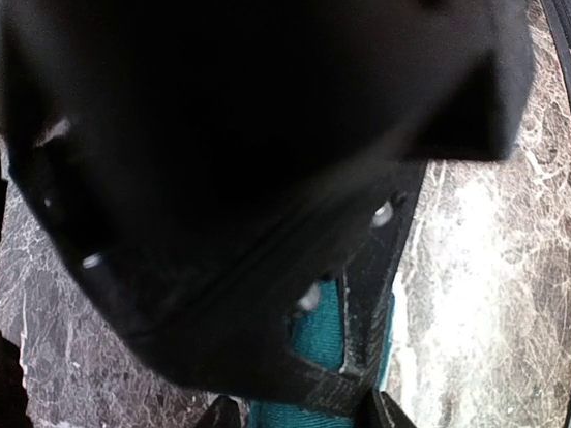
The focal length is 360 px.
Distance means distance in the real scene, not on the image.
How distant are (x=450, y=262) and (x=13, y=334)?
0.652ft

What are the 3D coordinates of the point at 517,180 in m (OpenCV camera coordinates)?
(0.095, -0.014, 0.123)

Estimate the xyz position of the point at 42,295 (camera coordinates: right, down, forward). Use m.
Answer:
(-0.114, 0.038, 0.137)

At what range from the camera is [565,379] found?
0.095 metres

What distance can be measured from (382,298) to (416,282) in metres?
0.049

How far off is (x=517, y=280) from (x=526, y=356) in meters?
0.029

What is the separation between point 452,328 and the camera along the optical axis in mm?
111

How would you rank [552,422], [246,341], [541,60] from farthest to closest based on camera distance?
1. [541,60]
2. [552,422]
3. [246,341]

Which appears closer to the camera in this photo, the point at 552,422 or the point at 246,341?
the point at 246,341

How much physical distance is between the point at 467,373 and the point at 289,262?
4.07 inches

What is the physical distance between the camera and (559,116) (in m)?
0.130

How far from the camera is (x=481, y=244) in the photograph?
0.118 metres

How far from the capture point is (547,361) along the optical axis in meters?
0.099

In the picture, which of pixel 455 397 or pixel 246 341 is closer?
pixel 246 341

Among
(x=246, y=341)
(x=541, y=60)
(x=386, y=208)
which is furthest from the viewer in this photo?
(x=541, y=60)

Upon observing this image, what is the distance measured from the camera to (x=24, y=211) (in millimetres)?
155

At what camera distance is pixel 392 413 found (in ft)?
0.229

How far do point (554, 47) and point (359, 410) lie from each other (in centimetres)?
20.4

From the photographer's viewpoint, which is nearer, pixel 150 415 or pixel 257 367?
pixel 257 367

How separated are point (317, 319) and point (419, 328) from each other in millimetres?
52

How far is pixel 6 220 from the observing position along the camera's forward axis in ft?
0.509

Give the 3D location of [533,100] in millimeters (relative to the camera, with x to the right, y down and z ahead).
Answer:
(117, -54, 134)

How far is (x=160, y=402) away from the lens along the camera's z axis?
0.380ft
